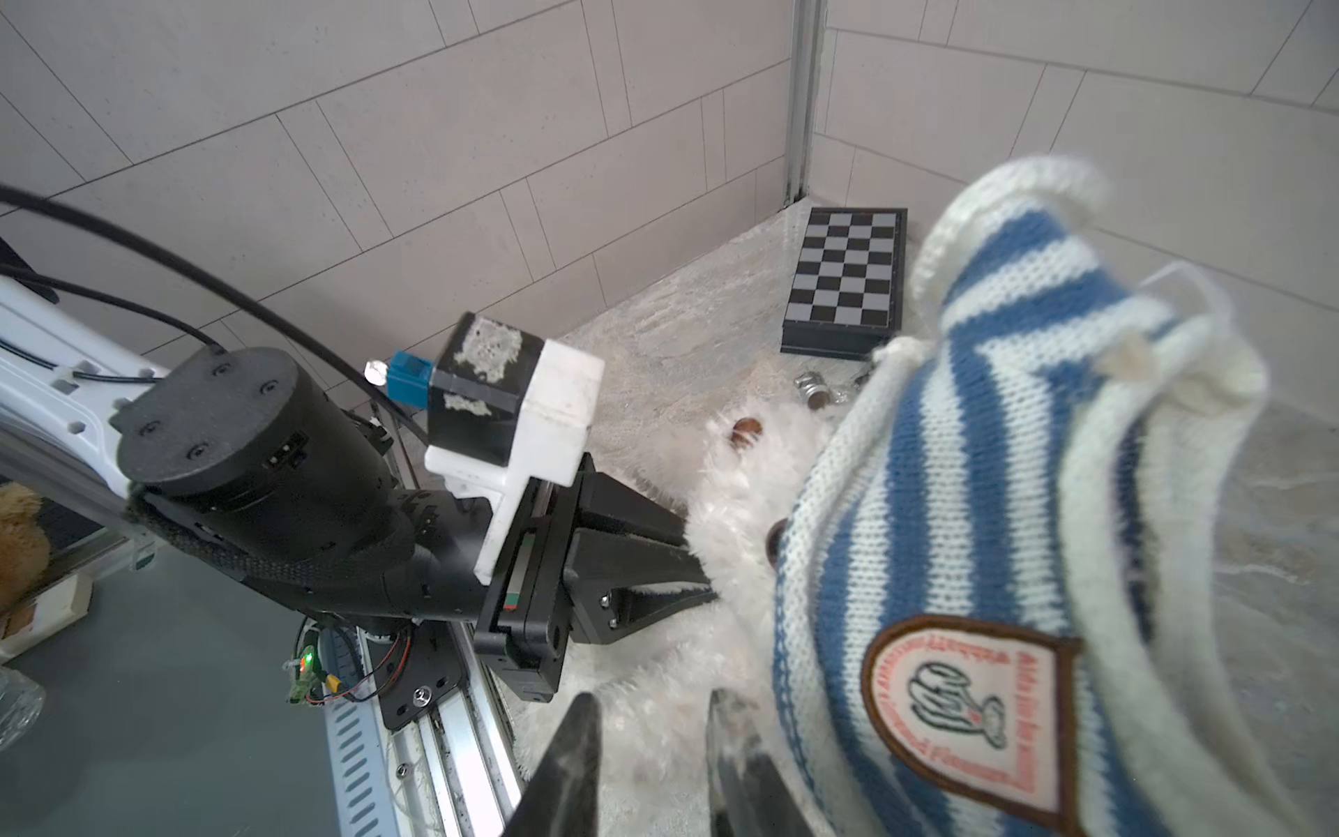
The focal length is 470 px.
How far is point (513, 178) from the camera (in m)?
0.584
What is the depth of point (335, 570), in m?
0.192
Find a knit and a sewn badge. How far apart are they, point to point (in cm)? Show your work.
Knit: pixel (1006, 501), depth ≈ 9.3 cm
Sewn badge: pixel (964, 684), depth ≈ 8.9 cm
Gap across the image ≈ 3.4 cm
Depth gap = 9.3 - 8.9 = 0.4 cm
Distance = √(gap across the image² + depth gap²) = √(3.4² + 0.4²) = 3.4 cm
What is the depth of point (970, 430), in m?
0.099
